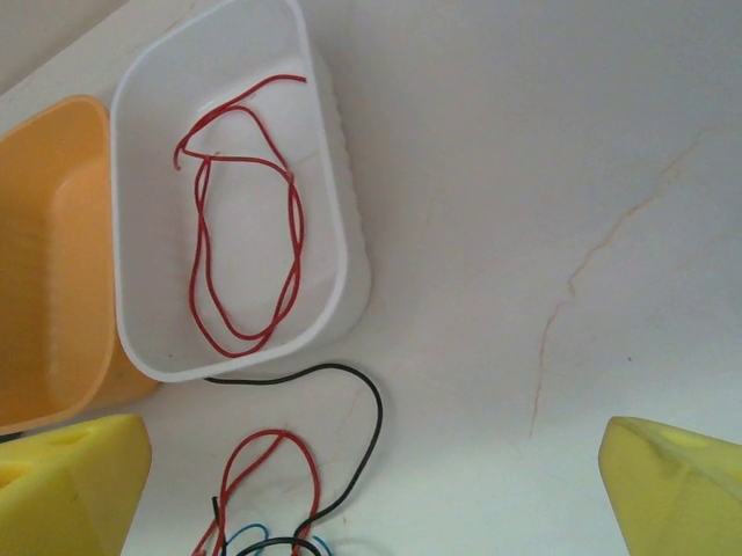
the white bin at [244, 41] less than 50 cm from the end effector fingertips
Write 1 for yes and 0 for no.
1
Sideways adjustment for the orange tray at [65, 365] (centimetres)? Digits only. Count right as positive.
-26
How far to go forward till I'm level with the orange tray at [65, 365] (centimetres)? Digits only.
24
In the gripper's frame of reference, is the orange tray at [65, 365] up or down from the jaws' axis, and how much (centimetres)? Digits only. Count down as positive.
17
